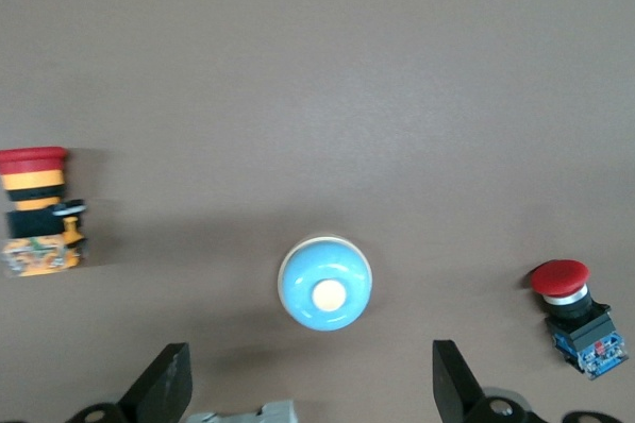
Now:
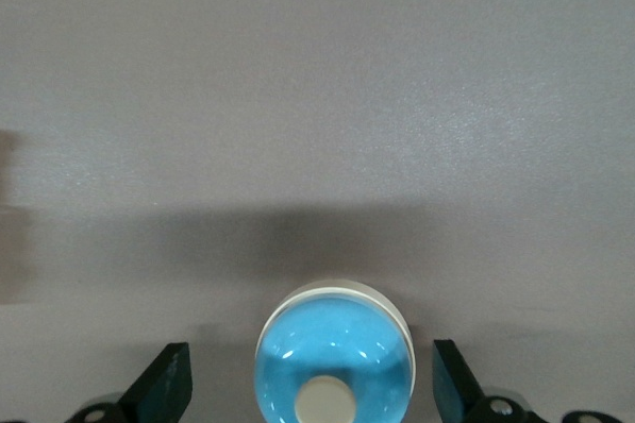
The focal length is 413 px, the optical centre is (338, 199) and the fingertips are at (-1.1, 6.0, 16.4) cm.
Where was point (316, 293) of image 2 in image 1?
[313, 242]
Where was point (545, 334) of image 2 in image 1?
[440, 257]
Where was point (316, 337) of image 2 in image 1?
[318, 264]
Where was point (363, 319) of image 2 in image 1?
[343, 252]
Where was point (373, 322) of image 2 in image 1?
[349, 253]
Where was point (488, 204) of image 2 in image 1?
[407, 186]
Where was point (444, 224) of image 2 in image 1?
[384, 199]
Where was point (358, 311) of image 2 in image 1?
[340, 248]
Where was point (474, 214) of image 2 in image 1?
[400, 192]
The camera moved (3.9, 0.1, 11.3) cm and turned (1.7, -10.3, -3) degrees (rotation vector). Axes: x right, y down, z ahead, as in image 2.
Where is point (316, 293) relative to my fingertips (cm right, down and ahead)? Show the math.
Match in image 1: (313, 242)
Lens distortion: small
Corrected for the turn = (313, 242) rotated by (-1.7, 10.3, 3) degrees = (385, 255)
Disparity in x = 385 - 316 = 69 px
Pixels from centre = 385 - 338 = 47 px
Depth = (focal length * move right - pixels from centre * move ahead) / disparity = (413 * 3.9 - 47 * 11.3) / 69 = (1610.7 - 531.1) / 69 = 1079.6 / 69 = 15.6 cm
Right of the camera = (x - centre x) * depth / focal length = (316 - 338) * 15.6 / 413 = -0.8 cm
Down from the camera = (y - centre y) * depth / focal length = (293 - 199) * 15.6 / 413 = 3.6 cm
From the fingertips = (right, down, depth) - fingertips = (-0.8, 3.6, 15.6) - (-1.1, 6.0, 16.4) = (0.3, -2.4, -0.8) cm
Between the fingers? no
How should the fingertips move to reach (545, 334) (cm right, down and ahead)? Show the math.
Match in image 1: (440, 257)
Lens distortion: small
Corrected for the turn = (440, 257) rotated by (-1.7, 10.3, 3) degrees = (520, 281)
Disparity in y = 281 - 334 = -53 px
Pixels from centre = 281 - 199 = 82 px
Depth = (focal length * move down - pixels from centre * move ahead) / disparity = (413 * 0.1 - 82 * 11.3) / (-53) = (41.3 - 926.6) / (-53) = -885.3 / (-53) = 16.7 cm
Right of the camera = (x - centre x) * depth / focal length = (545 - 338) * 16.7 / 413 = 8.4 cm
Down from the camera = (y - centre y) * depth / focal length = (334 - 199) * 16.7 / 413 = 5.5 cm
From the fingertips = (right, down, depth) - fingertips = (8.4, 5.5, 16.7) - (-1.1, 6.0, 16.4) = (9.5, -0.5, 0.3) cm
Between the fingers? no
